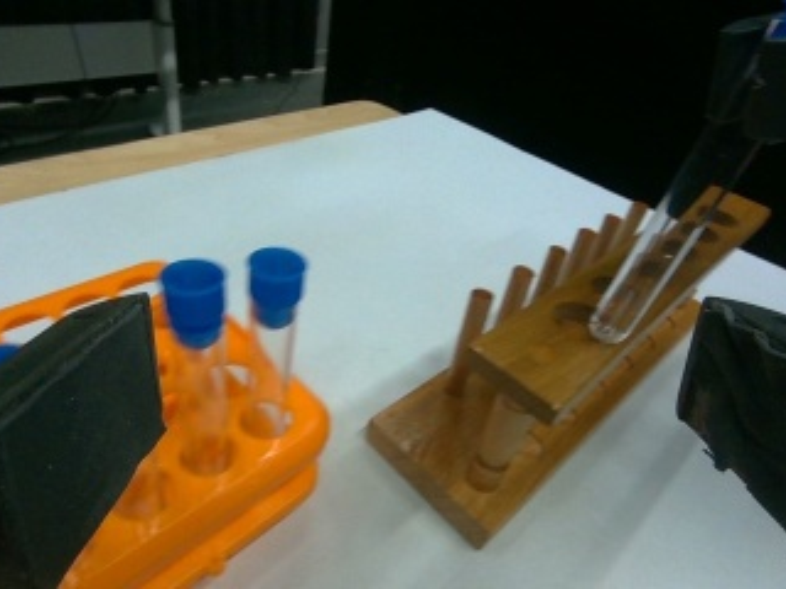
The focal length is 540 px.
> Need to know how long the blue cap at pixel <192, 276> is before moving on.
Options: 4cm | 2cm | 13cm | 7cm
2cm
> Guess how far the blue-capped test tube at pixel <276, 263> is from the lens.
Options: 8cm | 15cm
15cm
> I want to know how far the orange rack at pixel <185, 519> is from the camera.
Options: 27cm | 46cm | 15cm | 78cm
15cm
